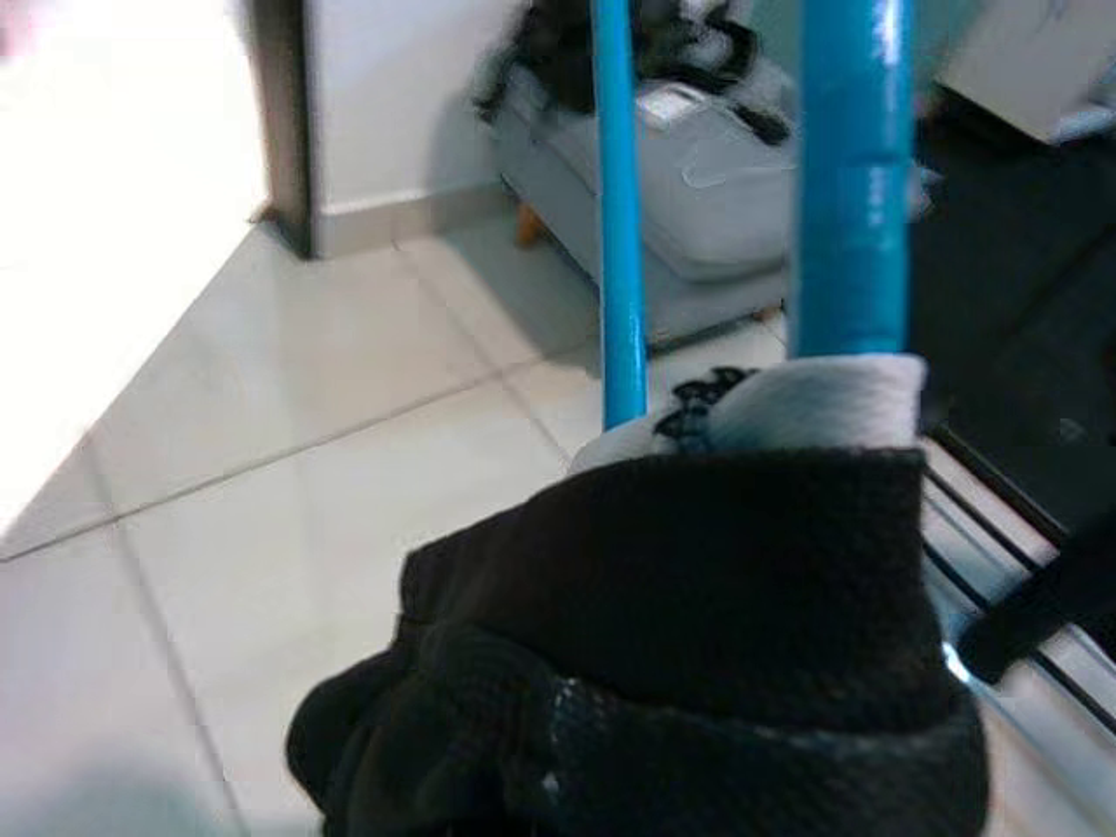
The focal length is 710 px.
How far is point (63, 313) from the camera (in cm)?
107.0
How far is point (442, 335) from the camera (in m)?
1.23
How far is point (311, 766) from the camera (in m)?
0.12
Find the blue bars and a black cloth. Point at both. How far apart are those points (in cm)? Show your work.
Blue bars: pixel (857, 175), depth ≈ 7.5 cm
Black cloth: pixel (698, 644), depth ≈ 7.0 cm
Offset across the image ≈ 5.1 cm
Depth offset = 7.5 - 7.0 = 0.5 cm
Distance = √(offset across the image² + depth offset²) = √(5.1² + 0.5²) = 5.1 cm
